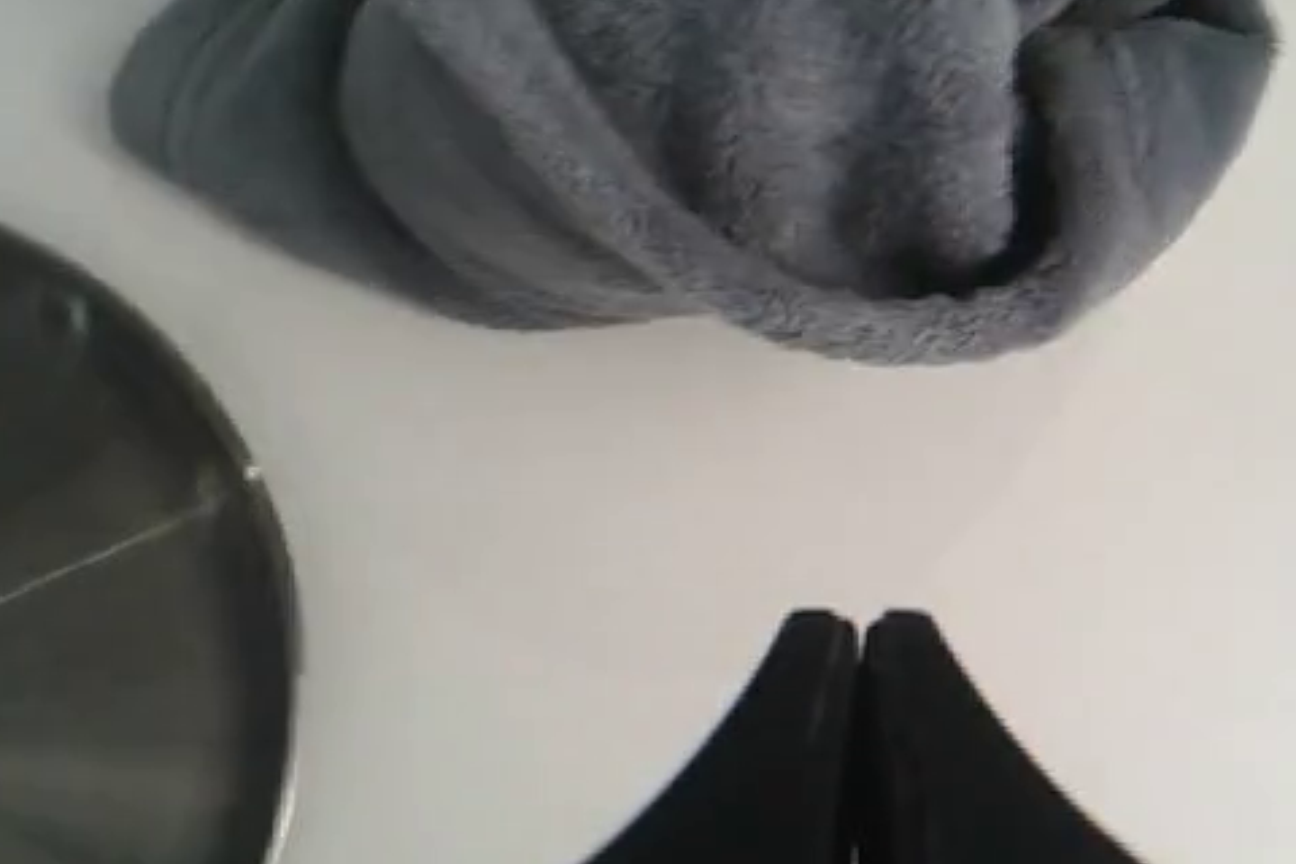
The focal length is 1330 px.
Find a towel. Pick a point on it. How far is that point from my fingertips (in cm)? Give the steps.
Where the fingertips would meet: at (860, 778), depth ≈ 12.0 cm
Towel: at (873, 87), depth ≈ 21.8 cm
Ahead = object depth - fingertip depth = 21.8 - 12.0 = 9.8 cm
Right of the fingertips ≈ 0.3 cm
Down from the fingertips ≈ -8.6 cm
Distance = √(ahead² + right² + down²) = √(9.8² + 0.3² + (-8.6)²) = 13.0 cm
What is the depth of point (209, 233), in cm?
33.6
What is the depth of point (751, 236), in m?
0.230
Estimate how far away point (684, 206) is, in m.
0.230
